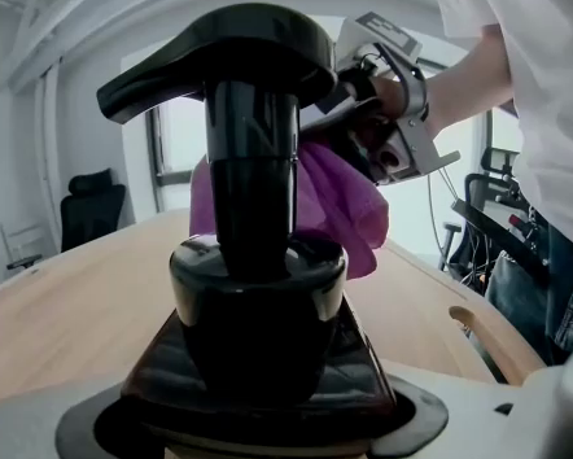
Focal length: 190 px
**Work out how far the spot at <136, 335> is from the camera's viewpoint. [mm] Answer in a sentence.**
From where the picture was taken, the spot at <136, 335> is about 115 millimetres away.

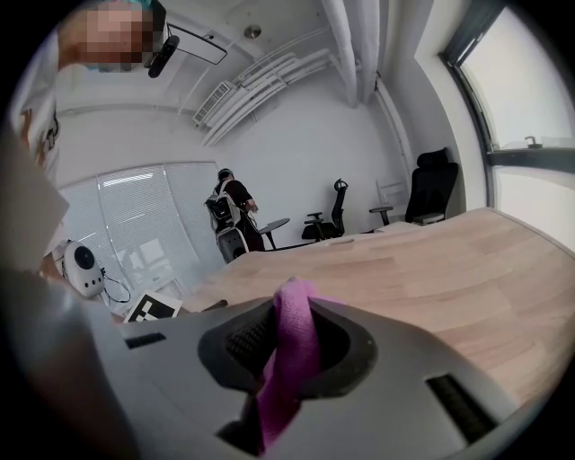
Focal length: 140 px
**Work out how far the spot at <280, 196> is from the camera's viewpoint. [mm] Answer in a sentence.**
From where the picture was taken, the spot at <280, 196> is about 2406 millimetres away.

